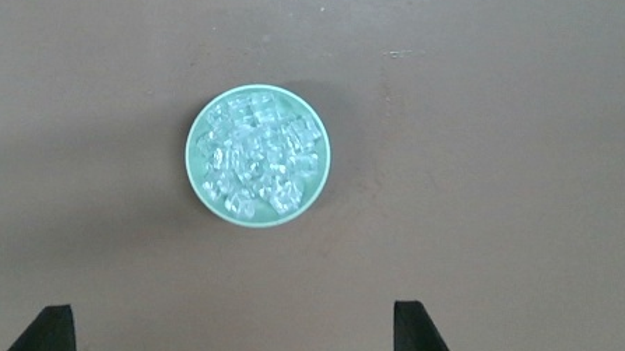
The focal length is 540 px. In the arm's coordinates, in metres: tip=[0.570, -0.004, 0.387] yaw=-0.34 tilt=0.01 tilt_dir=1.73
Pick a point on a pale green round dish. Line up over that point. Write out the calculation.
Pale green round dish: at (264, 217)
Spot straight below the gripper: (256, 137)
Error right in the image ≈ 0.007 m
Error up in the image ≈ -0.078 m
Image right, in the arm's axes = (cos(yaw), sin(yaw)) = (cos(-0.34), sin(-0.34)) = (0.943, -0.333)
Image up, in the arm's axes = (-sin(yaw), cos(yaw)) = (0.333, 0.943)
Move = error right · image right + error up · image up = 0.007 · (0.943, -0.333) + (-0.078) · (0.333, 0.943) = (-0.019, -0.076) m
New position = tip + move = (0.570, -0.004) + (-0.019, -0.076) = (0.551, -0.080) m
Length of the move = √((-0.019)² + (-0.076)²) = 0.078 m
Lined up before the move (within 0.02 m)? 0.078 ≥ 0.02, so no
